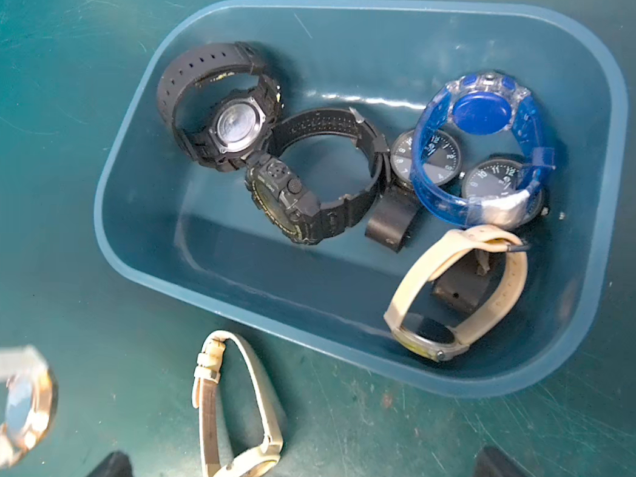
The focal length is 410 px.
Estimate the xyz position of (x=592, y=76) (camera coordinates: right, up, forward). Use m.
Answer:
(0.121, 0.067, 0.193)

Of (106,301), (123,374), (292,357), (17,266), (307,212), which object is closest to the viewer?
(307,212)

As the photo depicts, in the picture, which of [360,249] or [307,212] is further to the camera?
[360,249]

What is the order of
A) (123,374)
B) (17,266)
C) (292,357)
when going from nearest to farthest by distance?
(292,357) → (123,374) → (17,266)

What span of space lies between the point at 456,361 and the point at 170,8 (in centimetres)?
35.3

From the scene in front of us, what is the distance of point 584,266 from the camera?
16.5cm

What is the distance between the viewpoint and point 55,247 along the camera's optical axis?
0.309 meters

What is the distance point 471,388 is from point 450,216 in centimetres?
8.6

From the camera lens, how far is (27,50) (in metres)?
0.396

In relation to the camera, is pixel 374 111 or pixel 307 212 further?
pixel 374 111

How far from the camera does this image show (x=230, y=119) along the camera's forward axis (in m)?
0.275

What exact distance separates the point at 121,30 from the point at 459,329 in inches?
14.57

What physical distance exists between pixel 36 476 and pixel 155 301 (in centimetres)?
13.2

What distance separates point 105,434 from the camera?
250 mm

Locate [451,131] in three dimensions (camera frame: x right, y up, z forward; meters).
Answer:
(0.077, 0.058, 0.249)

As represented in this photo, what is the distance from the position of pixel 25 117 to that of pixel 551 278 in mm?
435

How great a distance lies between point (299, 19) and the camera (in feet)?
0.794

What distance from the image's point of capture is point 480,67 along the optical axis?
0.225 meters

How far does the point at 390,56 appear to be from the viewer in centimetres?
24.2

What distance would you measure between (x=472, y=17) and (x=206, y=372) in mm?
221

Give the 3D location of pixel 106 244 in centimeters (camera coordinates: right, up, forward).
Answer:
(-11.4, -0.3, 21.2)

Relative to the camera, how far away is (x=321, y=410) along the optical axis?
0.738 feet

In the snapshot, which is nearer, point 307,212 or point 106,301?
point 307,212
